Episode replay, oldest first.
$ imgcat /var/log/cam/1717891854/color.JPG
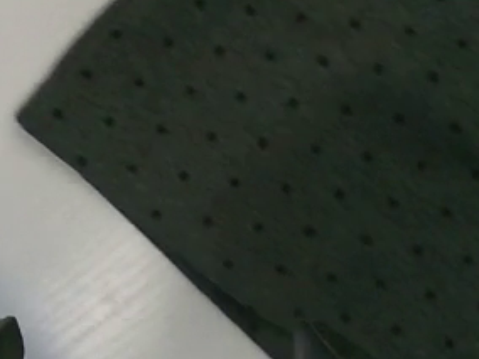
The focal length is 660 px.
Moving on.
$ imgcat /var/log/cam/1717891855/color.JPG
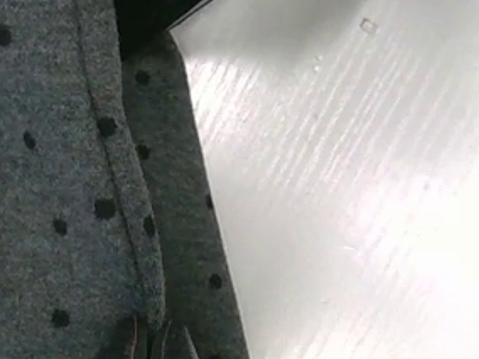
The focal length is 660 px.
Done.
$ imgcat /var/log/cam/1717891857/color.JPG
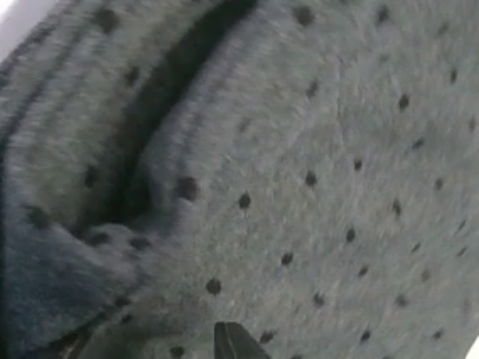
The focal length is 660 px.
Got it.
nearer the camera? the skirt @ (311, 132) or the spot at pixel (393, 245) skirt @ (311, 132)
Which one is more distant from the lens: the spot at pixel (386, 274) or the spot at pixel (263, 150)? spot at pixel (386, 274)
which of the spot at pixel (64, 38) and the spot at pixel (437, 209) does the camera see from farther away spot at pixel (437, 209)
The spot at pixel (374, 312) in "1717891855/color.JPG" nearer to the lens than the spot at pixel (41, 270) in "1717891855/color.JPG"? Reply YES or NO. NO
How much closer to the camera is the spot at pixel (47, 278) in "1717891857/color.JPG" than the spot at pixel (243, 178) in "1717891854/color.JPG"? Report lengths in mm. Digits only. 167
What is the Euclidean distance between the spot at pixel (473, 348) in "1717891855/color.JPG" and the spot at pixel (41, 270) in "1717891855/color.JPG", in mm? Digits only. 123
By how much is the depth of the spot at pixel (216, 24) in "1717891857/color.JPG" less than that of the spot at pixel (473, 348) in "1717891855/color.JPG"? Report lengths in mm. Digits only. 50
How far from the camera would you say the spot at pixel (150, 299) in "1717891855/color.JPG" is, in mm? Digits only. 161
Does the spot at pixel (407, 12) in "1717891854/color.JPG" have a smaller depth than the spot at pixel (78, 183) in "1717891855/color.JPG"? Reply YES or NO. NO
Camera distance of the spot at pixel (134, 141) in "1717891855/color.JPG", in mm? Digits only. 174
